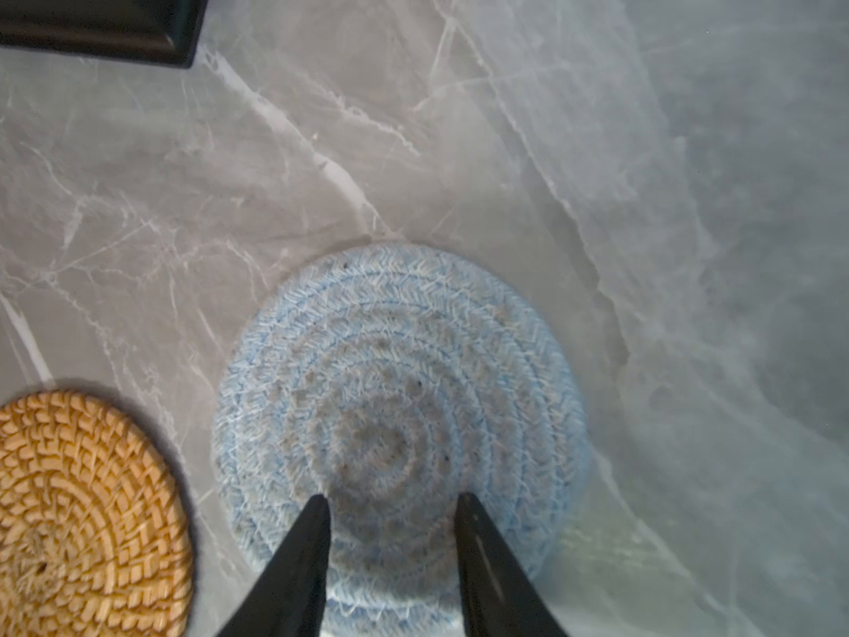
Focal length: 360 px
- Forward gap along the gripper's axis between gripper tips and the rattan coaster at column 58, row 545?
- 0.5 in
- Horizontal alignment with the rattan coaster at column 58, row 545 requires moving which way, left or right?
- left
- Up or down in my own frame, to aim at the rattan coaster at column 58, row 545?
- down
